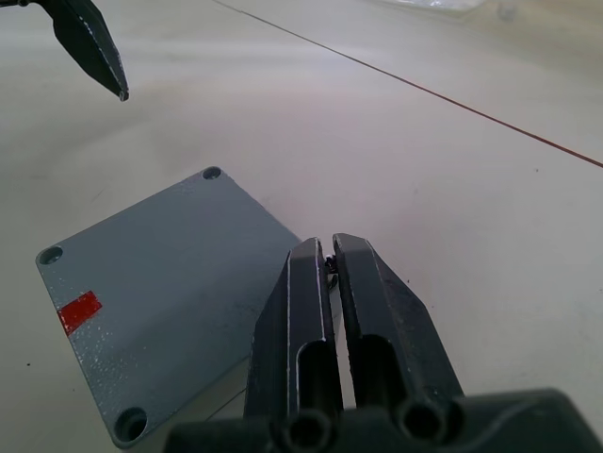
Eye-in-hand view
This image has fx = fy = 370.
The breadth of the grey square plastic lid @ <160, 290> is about 6.6 cm.
